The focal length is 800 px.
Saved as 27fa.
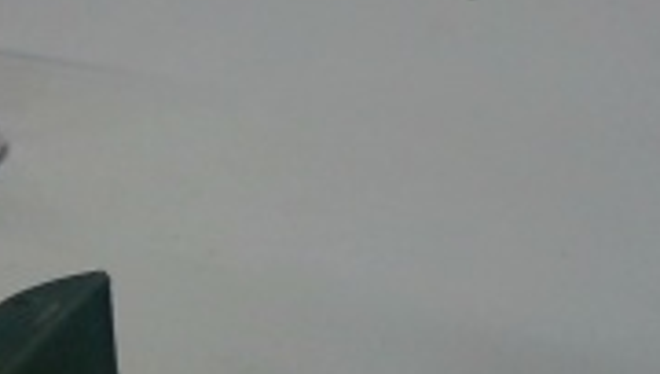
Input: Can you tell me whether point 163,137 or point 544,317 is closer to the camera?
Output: point 544,317
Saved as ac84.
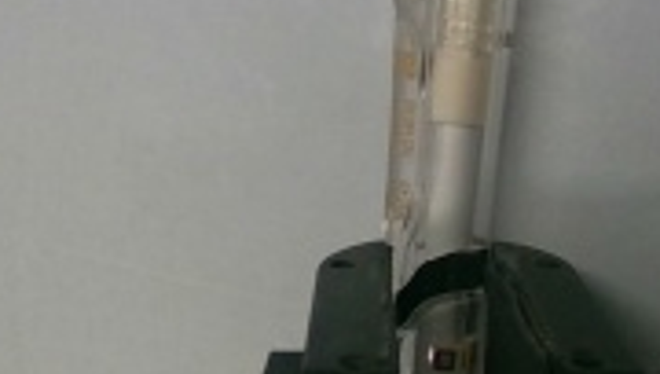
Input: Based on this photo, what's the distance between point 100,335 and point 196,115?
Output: approximately 4.8 centimetres
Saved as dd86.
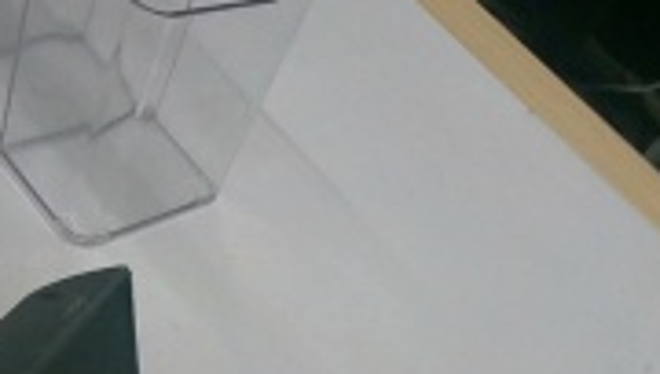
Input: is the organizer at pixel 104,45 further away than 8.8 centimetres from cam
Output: yes
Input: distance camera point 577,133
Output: approximately 46.7 centimetres
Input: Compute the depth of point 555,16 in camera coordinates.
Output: approximately 191.2 centimetres
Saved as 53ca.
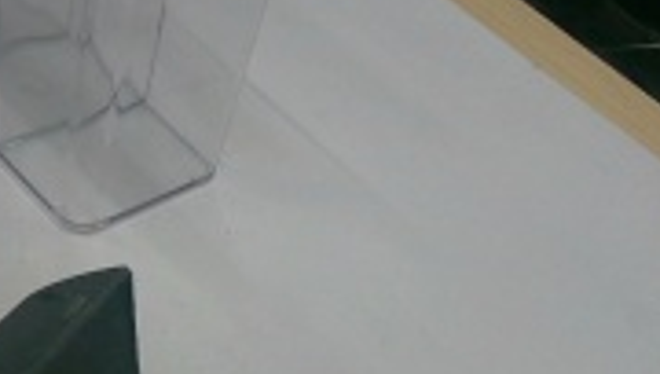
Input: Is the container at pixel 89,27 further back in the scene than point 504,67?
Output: no
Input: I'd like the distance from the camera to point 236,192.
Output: approximately 27.8 centimetres
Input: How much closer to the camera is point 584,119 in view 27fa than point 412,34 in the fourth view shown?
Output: 13.2 centimetres
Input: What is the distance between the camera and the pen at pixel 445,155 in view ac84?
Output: approximately 10.4 centimetres
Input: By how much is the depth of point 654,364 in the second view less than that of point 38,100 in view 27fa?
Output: 22.5 centimetres
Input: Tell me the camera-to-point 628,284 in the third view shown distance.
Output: approximately 34.6 centimetres
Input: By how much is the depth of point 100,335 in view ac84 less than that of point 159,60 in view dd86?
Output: 4.8 centimetres
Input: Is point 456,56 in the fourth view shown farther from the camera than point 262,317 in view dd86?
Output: yes
